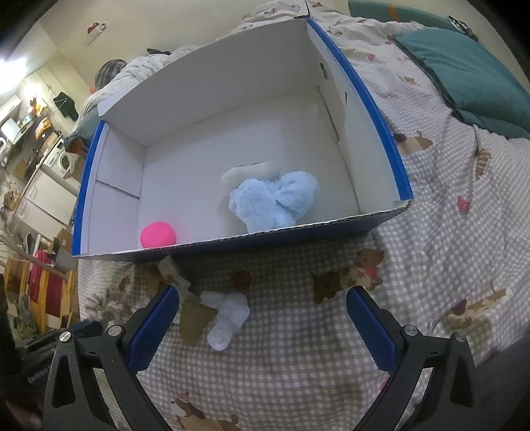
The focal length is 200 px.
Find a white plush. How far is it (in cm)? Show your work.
Position in the image: (248, 171)
Edge pixels: (222, 182), (278, 166)
Apparent size = √((278 − 222)² + (182 − 166)²) = 58 px
Actual size ≈ 6.2 cm
Depth = focal length × actual size / apparent size = 200 × 6.2 / 58 = 21.4 cm
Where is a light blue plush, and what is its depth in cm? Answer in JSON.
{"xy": [272, 202], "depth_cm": 16.1}
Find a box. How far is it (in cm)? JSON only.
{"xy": [298, 229], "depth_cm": 10.3}
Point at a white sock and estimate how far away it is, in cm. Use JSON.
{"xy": [229, 318], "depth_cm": 15.1}
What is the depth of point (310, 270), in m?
0.190
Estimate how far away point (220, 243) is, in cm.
12.5
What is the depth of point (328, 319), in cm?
14.9
